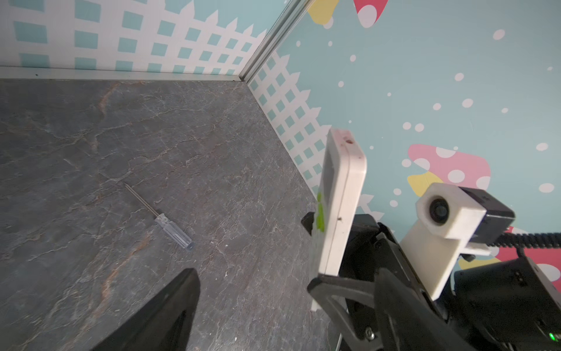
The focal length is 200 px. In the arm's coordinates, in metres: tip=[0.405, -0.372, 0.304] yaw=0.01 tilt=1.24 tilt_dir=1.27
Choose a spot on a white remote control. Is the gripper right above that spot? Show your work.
White remote control: at (337, 213)
Going straight down, the gripper lands at: (140, 316)
Offset right in the picture ≈ 0.027 m
Offset up in the picture ≈ 0.035 m
Picture right, in the arm's axes = (cos(yaw), sin(yaw)) = (cos(0.01), sin(0.01)) = (1.000, 0.010)
Picture up, in the arm's axes = (-sin(yaw), cos(yaw)) = (-0.010, 1.000)
Move = offset right × picture right + offset up × picture up = 0.027 × (1.000, 0.010) + 0.035 × (-0.010, 1.000) = (0.027, 0.035) m
Target = tip + move = (0.405, -0.372) + (0.027, 0.035) = (0.432, -0.337) m
Length of the move = √(0.027² + 0.035²) = 0.044 m
Lined up (within 0.02 m)? 0.044 ≥ 0.02, so no
